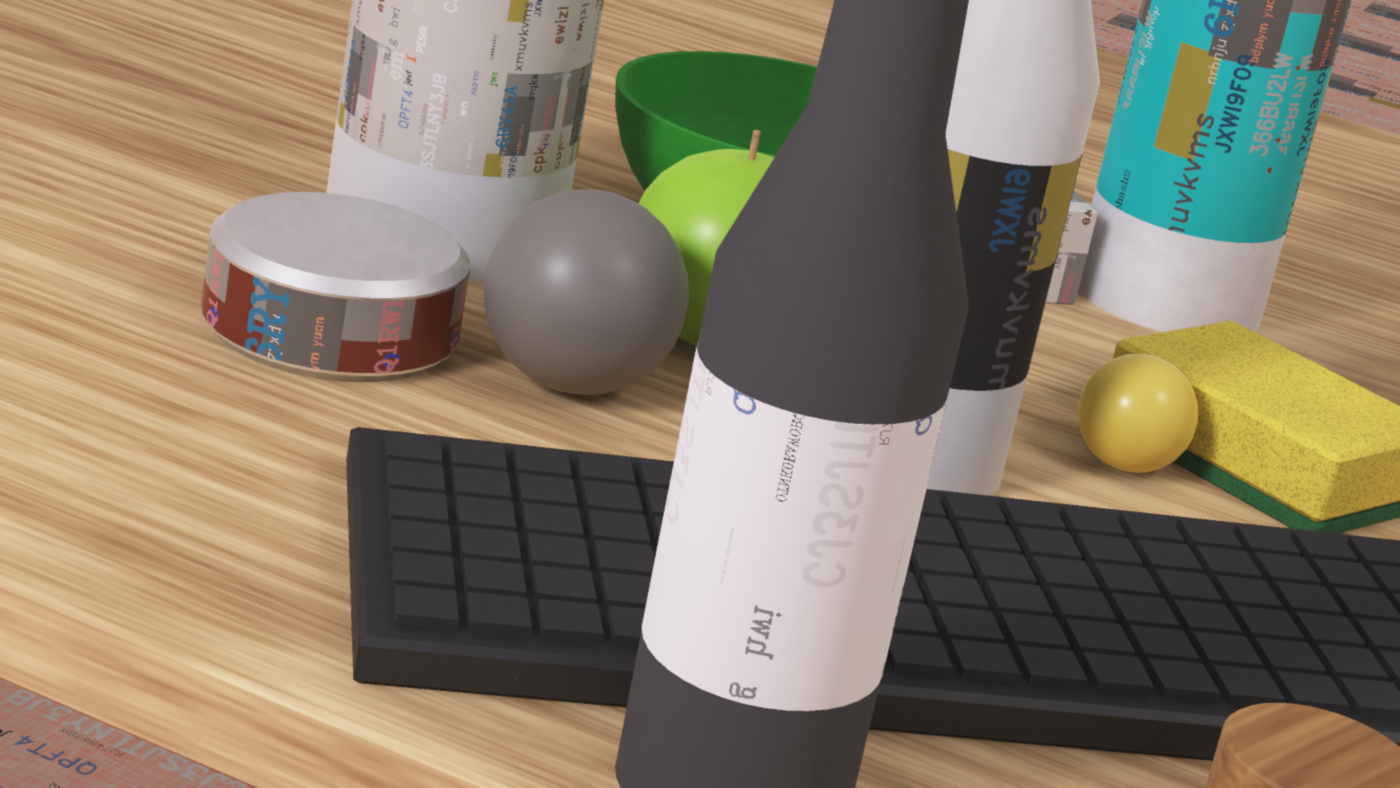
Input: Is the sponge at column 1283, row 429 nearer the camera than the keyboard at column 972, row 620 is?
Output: no
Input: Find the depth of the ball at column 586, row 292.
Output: 85.3 cm
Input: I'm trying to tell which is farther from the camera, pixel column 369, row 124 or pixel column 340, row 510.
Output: pixel column 369, row 124
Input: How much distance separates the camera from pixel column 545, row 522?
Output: 76.4 cm
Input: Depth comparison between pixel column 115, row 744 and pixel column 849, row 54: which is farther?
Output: pixel column 115, row 744
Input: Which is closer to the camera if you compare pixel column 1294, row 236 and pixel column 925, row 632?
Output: pixel column 925, row 632
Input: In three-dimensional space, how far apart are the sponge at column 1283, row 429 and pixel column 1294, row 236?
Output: 31.8 cm
